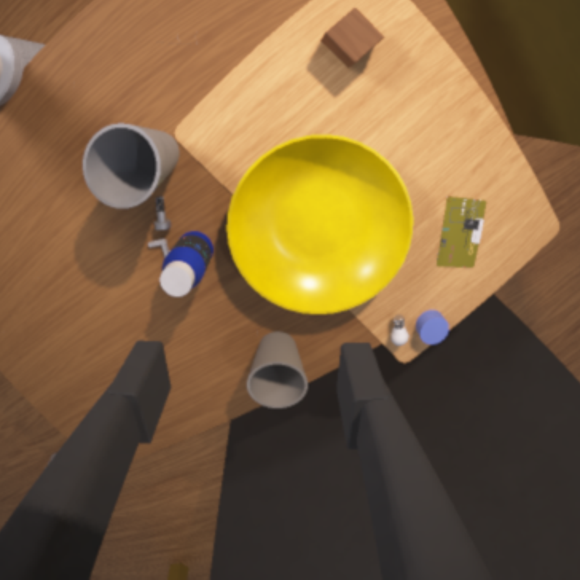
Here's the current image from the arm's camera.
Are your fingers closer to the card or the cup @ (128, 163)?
The cup

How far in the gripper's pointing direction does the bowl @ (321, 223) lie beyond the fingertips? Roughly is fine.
About 12 inches

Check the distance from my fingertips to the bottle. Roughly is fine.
About 10 inches

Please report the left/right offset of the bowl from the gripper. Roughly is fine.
Right by 2 inches

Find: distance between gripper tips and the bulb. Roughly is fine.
About 15 inches

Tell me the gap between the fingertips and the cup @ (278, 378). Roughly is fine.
About 14 inches

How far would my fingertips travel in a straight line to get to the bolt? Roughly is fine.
About 13 inches

